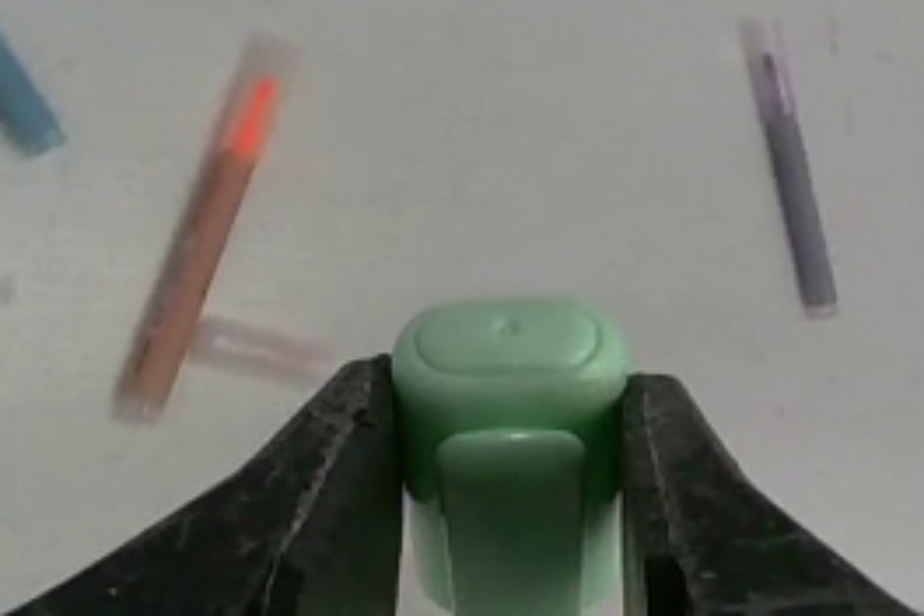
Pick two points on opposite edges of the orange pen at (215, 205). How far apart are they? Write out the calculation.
Actual size ≈ 12.0 cm
Edges: (135, 417), (278, 41)
Size in the image = sqrt((278 - 135)^2 + (417 - 41)^2) = 402 px
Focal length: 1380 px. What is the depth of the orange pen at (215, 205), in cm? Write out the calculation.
Depth = focal length * actual size / size in the image = 1380 * 12.0 / 402 = 41.2 cm
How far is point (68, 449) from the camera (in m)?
0.366
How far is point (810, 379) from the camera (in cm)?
54.2
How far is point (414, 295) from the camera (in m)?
0.437
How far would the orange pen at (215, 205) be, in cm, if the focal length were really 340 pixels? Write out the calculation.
Depth = focal length * actual size / size in the image = 340 * 12.0 / 402 = 10.1 cm
